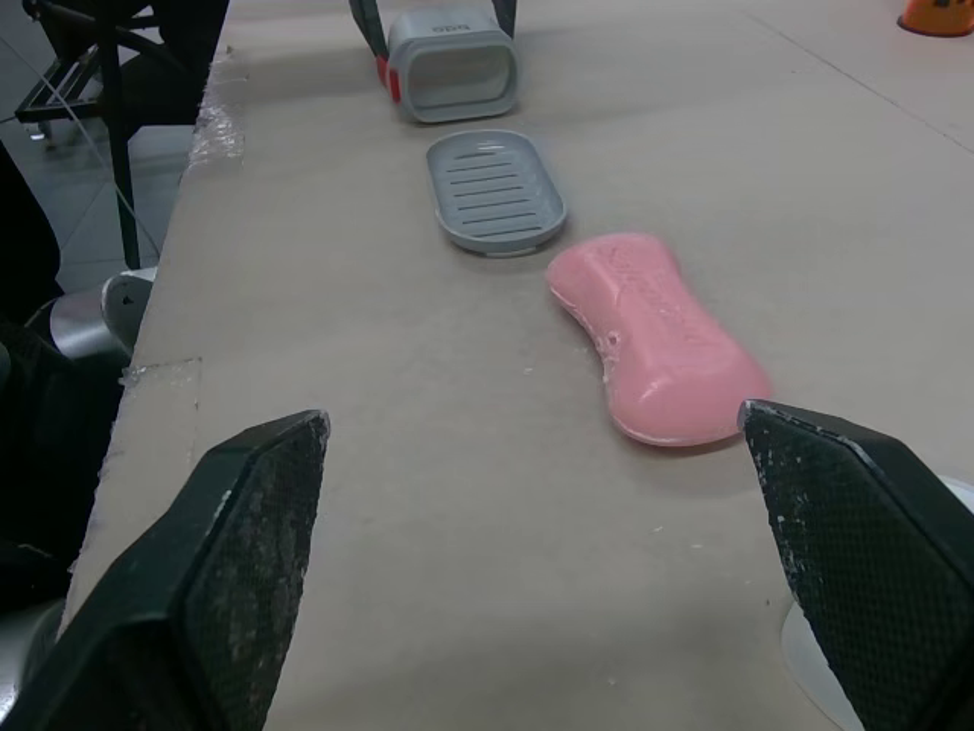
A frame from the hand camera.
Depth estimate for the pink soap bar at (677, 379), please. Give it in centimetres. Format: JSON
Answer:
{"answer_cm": 16}
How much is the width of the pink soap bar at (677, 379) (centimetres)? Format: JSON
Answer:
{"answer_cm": 4}
